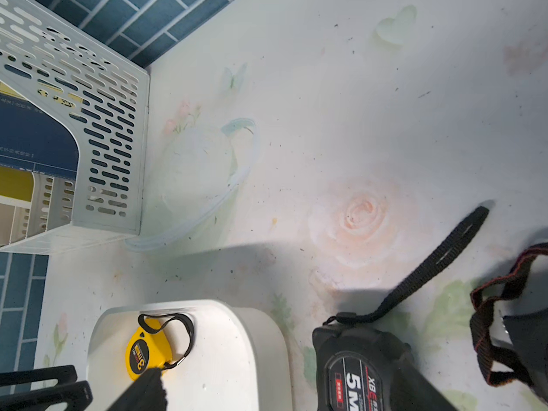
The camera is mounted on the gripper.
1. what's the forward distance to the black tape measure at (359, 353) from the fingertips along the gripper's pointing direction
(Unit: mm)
about 68 millimetres
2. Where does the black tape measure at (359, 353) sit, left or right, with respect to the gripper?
right
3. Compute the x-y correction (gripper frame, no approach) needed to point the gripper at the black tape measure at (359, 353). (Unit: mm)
56 millimetres right, then 72 millimetres down
